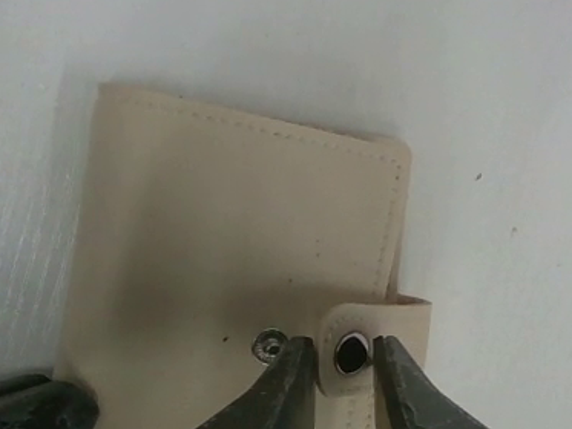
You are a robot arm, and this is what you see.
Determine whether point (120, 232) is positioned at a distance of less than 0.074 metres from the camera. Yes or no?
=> No.
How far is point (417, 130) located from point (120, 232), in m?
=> 0.084 metres.
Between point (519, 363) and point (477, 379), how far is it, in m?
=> 0.016 metres.
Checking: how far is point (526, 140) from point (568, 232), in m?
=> 0.033 metres.
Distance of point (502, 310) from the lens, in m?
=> 0.194 metres.
